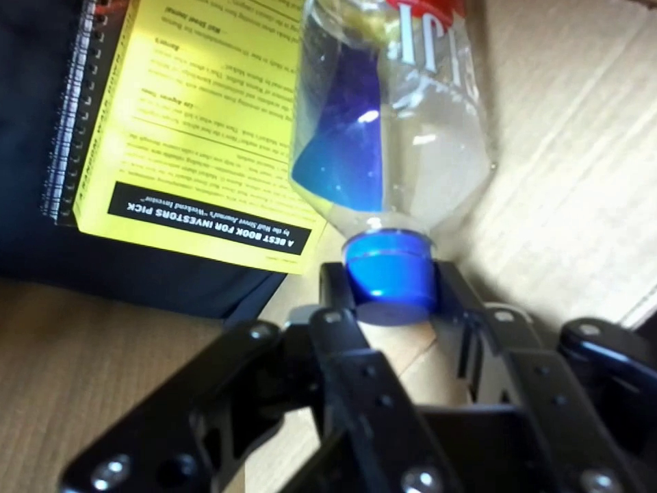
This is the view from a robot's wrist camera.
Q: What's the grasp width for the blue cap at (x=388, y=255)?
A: 2.5 centimeters.
